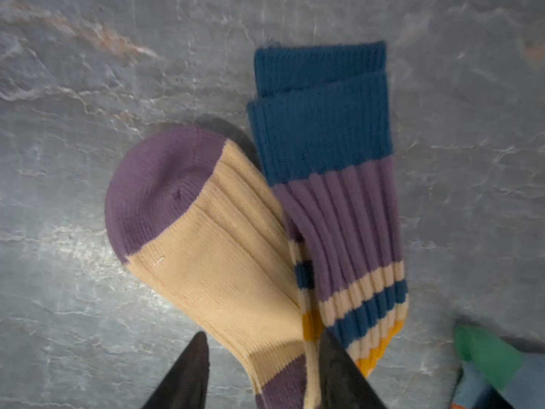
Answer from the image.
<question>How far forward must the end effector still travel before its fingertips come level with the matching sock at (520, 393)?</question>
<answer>~2.4 cm</answer>
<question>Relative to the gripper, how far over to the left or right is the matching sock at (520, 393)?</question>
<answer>15.0 cm to the right</answer>
